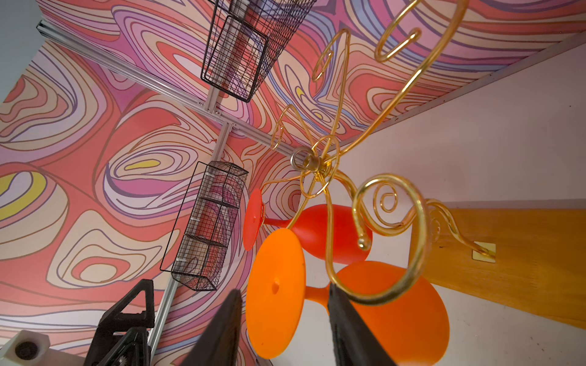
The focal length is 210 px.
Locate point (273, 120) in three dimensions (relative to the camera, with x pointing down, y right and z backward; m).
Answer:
(-0.220, -0.035, -0.769)

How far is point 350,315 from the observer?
0.074 metres

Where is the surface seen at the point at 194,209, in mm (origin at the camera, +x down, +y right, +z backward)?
(85, -307, -711)

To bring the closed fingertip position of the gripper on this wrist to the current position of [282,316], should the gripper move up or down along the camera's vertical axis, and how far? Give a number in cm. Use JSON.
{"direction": "down", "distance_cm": 2.8}

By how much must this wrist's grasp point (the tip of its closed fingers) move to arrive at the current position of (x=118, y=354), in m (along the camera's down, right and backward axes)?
(0.125, -0.181, -0.129)

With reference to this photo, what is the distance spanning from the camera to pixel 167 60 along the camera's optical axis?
626 mm

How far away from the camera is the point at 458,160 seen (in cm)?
38.6

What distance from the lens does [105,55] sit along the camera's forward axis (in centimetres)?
65.8

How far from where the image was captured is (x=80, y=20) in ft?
1.870

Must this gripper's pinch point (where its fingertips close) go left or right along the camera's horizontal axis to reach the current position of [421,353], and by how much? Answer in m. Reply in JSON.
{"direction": "right", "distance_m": 0.114}

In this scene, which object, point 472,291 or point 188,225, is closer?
point 472,291

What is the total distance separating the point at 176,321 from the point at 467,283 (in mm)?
768

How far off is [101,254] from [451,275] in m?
0.860

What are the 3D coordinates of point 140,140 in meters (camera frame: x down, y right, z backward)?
(-0.133, -0.479, -0.688)

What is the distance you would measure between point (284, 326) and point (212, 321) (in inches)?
2.60

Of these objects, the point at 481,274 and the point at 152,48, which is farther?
the point at 152,48

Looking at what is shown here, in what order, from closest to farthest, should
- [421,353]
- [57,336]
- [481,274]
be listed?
[421,353], [481,274], [57,336]

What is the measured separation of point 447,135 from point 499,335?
12.60 inches

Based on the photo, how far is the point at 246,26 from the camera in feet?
1.339

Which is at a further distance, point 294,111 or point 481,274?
point 294,111

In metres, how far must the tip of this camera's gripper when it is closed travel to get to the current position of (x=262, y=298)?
0.070

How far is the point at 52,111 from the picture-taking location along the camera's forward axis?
0.602 meters

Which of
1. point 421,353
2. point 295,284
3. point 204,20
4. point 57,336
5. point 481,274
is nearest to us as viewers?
point 295,284

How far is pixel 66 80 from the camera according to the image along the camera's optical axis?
0.625m

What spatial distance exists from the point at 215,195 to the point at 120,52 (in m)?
0.511

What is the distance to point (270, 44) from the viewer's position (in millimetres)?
466

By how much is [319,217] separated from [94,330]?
0.742 metres
